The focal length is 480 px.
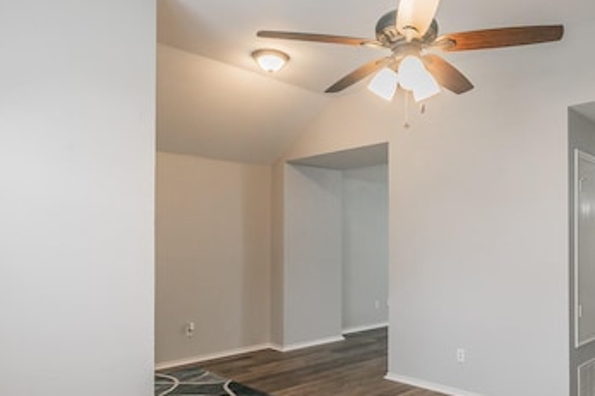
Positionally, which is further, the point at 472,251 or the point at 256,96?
the point at 256,96

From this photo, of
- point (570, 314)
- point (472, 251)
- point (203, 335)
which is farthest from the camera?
point (203, 335)

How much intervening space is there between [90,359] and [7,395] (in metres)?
0.39

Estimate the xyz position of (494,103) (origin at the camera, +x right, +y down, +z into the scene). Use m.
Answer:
(1.62, -0.77, 3.75)

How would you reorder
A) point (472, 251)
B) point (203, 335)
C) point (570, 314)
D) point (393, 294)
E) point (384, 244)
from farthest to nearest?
1. point (384, 244)
2. point (203, 335)
3. point (393, 294)
4. point (472, 251)
5. point (570, 314)

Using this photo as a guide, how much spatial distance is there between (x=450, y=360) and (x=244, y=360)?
2496 mm

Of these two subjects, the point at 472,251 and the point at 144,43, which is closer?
the point at 144,43

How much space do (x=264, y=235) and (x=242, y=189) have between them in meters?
0.65

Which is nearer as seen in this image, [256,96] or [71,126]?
[71,126]

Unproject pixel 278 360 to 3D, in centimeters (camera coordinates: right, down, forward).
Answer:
(-19, 186, 537)

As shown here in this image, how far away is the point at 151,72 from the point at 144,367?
5.91 feet

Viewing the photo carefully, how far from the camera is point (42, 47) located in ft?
9.43

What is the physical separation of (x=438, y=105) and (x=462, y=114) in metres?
0.27

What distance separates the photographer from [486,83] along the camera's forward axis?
3.82 meters

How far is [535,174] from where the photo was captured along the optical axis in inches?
135

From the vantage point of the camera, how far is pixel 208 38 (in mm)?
4030

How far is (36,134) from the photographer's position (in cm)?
280

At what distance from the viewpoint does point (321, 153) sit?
543 centimetres

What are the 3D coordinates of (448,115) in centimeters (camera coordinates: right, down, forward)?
(134, -72, 411)

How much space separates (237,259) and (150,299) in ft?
9.55

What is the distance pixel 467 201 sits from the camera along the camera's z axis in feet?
12.8

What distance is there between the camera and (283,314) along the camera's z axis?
5.87 meters

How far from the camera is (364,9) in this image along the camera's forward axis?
338 cm
